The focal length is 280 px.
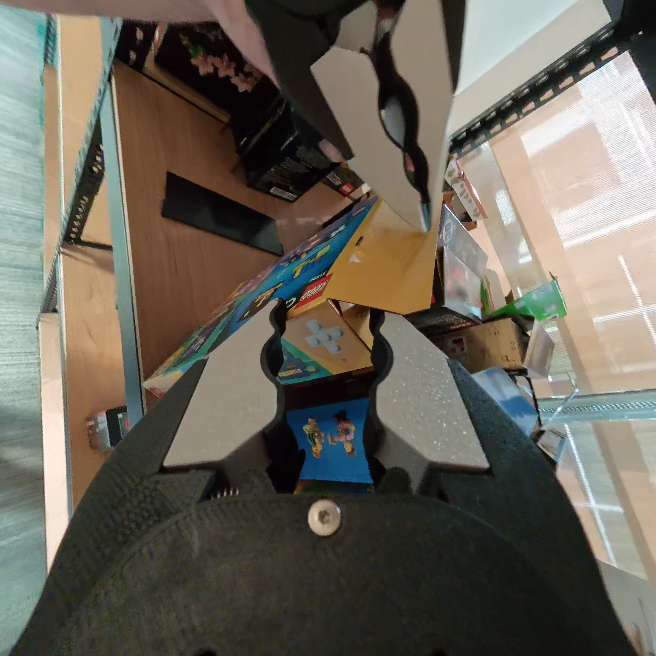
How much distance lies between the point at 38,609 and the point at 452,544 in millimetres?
66

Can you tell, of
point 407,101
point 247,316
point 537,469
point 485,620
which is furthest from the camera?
point 247,316

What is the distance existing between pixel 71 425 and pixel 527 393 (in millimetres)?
897

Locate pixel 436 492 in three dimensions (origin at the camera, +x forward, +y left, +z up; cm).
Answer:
(6.2, -2.5, -3.7)

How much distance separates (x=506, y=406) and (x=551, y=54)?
0.722 metres

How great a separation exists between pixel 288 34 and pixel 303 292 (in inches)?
4.37

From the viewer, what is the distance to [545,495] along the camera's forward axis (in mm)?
57

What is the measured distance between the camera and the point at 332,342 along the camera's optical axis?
14.0cm

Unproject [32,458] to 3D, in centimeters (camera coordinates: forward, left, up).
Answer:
(98.3, 105.5, -46.6)

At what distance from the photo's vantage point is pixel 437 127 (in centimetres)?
14.1

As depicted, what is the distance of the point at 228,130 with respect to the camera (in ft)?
1.573

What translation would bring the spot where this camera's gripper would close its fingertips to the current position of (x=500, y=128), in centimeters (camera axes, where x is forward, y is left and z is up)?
(43.8, -37.0, 41.4)

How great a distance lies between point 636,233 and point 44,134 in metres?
2.146

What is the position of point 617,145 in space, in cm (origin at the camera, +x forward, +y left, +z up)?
(49.1, -51.7, 32.5)

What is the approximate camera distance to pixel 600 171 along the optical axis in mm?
509

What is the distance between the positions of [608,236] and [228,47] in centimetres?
70.9

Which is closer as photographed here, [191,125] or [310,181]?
[191,125]

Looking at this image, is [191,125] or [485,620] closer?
[485,620]

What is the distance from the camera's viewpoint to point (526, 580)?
0.043m

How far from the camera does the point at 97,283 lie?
71.1 cm

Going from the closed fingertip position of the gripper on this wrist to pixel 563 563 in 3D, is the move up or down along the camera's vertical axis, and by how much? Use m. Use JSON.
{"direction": "down", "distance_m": 0.055}

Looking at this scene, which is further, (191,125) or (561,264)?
(561,264)

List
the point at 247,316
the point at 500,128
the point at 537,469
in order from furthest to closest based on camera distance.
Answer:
the point at 500,128
the point at 247,316
the point at 537,469

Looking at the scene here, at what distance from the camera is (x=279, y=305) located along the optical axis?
124 mm

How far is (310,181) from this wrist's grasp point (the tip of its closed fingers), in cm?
43.2

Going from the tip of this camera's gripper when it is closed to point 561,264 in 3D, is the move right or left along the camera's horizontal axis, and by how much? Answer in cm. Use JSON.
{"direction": "right", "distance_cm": 47.3}

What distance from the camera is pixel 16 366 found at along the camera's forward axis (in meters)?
1.016
